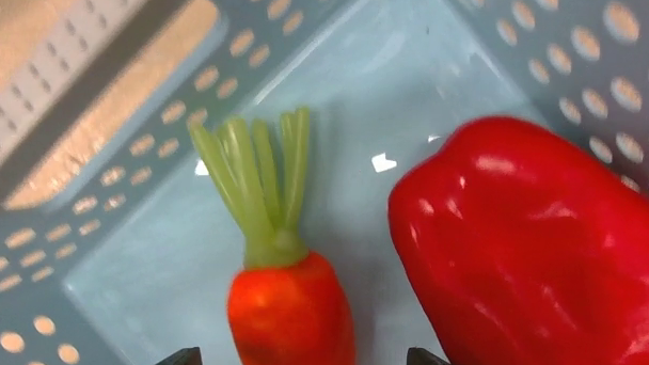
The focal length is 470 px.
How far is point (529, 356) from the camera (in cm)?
11.2
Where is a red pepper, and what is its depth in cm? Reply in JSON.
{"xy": [585, 297], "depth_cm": 10.6}
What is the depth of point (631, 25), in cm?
8.8
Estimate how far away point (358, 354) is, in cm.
18.3
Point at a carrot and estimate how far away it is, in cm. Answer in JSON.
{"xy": [286, 306], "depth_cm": 13.8}
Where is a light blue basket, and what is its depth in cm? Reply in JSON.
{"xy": [35, 301], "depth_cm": 18.7}
